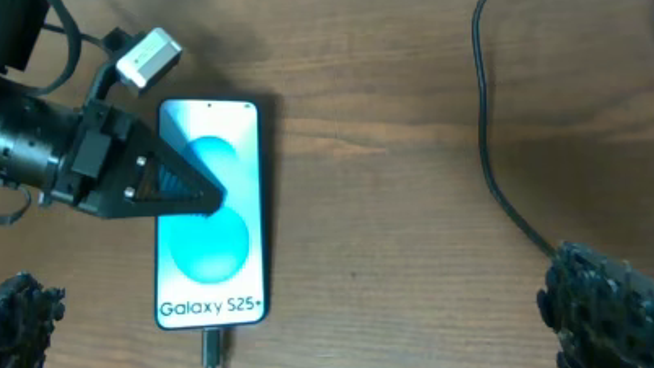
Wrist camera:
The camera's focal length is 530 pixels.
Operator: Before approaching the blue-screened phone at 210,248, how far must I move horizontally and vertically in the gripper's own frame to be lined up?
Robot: Left 1.8 in; down 6.3 in.
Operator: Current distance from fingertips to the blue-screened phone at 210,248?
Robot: 10.8 in.
